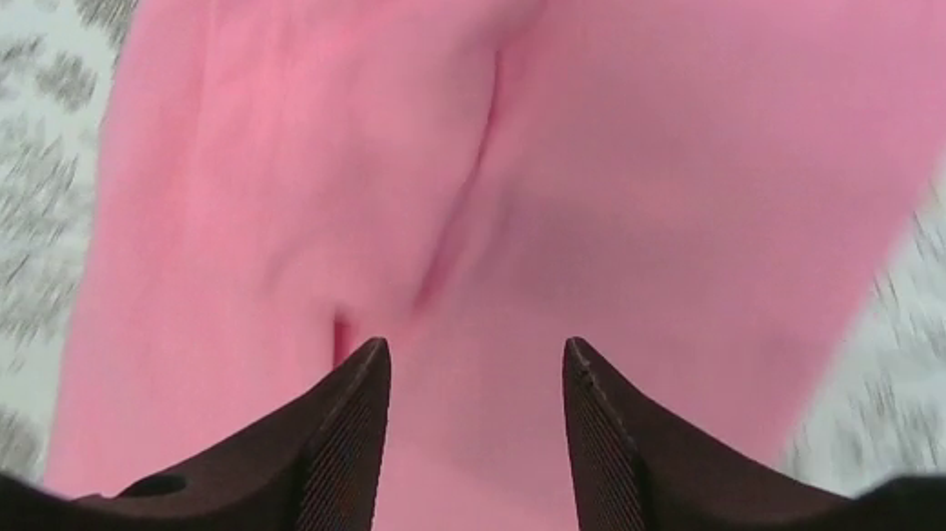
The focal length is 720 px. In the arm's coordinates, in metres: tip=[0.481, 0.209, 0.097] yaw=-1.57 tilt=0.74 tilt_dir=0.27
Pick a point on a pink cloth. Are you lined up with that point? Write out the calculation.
Pink cloth: at (483, 90)
Spot straight below the gripper: (530, 290)
Error right in the image ≈ -0.014 m
Error up in the image ≈ 0.059 m
Image right, in the arm's axes = (cos(yaw), sin(yaw)) = (cos(-1.57), sin(-1.57)) = (0.001, -1.000)
Image up, in the arm's axes = (-sin(yaw), cos(yaw)) = (1.000, 0.001)
Move = error right × image right + error up × image up = -0.014 × (0.001, -1.000) + 0.059 × (1.000, 0.001) = (0.059, 0.014) m
New position = tip + move = (0.481, 0.209) + (0.059, 0.014) = (0.540, 0.223) m
Distance to move = √(0.059² + 0.014²) = 0.061 m
Lined up (within 0.02 m)? 0.061 ≥ 0.02, so no
